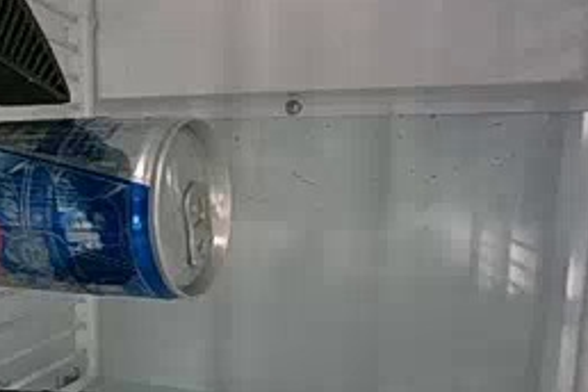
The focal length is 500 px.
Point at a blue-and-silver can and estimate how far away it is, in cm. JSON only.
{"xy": [76, 206], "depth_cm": 12.5}
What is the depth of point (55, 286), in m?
0.140
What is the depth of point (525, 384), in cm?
26.3
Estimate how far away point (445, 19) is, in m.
0.242
